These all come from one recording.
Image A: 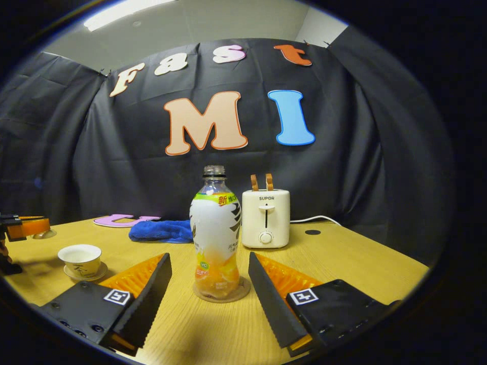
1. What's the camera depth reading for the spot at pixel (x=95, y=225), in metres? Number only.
0.513
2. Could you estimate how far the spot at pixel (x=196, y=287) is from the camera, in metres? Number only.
0.200
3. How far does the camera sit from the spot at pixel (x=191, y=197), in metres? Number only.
0.716
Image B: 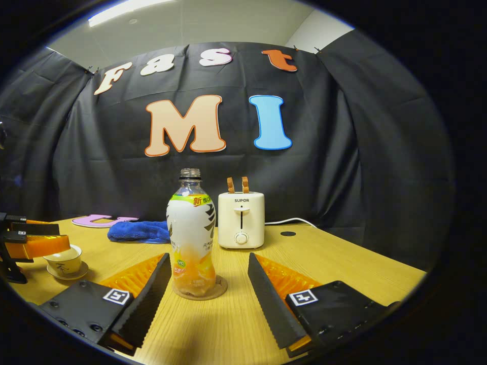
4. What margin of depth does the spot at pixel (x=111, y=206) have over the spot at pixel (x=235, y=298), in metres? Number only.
0.487
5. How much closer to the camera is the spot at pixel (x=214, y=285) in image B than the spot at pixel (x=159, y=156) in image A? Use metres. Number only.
0.528
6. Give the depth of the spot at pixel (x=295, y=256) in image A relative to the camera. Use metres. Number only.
0.336
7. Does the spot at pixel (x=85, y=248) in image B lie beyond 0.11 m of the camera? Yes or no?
Yes
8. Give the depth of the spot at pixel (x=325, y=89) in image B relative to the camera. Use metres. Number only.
0.648
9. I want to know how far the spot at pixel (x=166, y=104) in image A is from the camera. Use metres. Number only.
0.741
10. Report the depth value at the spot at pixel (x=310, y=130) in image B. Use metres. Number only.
0.657
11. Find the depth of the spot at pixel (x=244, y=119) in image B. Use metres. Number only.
0.688
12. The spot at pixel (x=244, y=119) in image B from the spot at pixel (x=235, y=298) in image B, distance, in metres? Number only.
0.722
